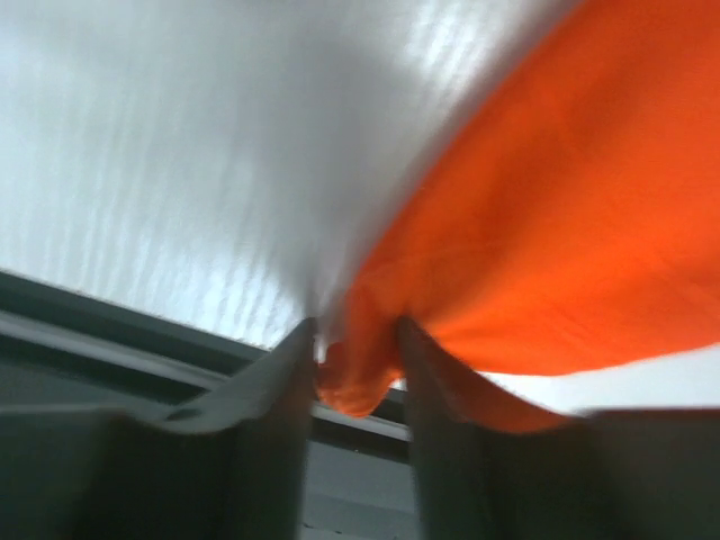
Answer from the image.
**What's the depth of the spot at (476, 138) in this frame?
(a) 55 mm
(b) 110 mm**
b

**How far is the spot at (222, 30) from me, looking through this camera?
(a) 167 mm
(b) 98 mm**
b

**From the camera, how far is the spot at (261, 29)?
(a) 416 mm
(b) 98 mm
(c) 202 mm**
b

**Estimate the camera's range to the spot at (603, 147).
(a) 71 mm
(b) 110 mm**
b

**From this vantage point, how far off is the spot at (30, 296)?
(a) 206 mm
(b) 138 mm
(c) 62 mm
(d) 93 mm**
b

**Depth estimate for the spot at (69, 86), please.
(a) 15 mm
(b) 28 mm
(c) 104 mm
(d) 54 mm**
c

